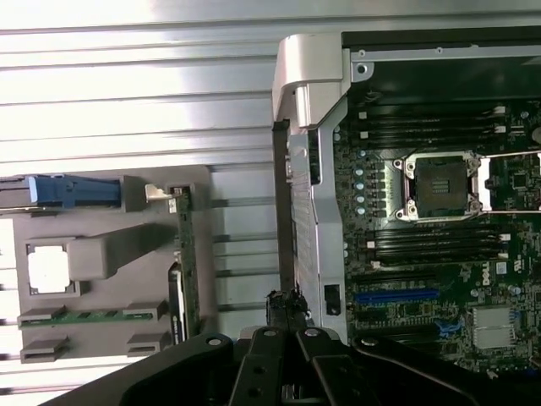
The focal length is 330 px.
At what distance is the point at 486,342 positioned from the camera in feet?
1.20

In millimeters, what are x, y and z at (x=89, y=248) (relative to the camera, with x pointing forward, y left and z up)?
(229, 125, -29)

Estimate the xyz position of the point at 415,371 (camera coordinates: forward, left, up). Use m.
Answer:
(0.087, -0.038, -0.043)

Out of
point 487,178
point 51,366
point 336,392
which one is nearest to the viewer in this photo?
point 336,392

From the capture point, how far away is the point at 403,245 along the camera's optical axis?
362mm

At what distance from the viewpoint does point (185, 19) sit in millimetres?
366

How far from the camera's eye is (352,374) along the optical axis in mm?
82

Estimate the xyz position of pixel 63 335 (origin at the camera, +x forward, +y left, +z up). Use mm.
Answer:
(367, 230, -143)

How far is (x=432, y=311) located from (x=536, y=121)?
239 millimetres

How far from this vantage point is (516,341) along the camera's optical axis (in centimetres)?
37.2

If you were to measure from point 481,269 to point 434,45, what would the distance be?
269mm

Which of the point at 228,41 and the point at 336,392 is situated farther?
the point at 228,41

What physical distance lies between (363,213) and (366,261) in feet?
0.18

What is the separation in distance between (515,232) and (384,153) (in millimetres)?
174

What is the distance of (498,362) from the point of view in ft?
1.22

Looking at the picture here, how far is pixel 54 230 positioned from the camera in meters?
0.36

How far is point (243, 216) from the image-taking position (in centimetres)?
37.8

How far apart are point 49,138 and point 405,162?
1.296 feet

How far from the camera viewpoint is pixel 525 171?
365mm

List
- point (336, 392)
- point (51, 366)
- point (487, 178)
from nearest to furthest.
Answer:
point (336, 392) → point (487, 178) → point (51, 366)

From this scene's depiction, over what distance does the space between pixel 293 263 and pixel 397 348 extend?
26.4 centimetres

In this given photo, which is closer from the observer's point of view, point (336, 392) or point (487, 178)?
point (336, 392)
